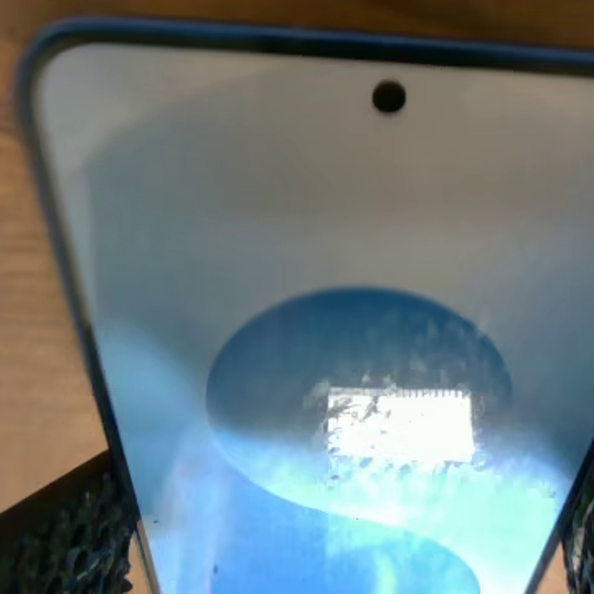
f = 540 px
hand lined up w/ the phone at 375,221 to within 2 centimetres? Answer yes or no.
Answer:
No
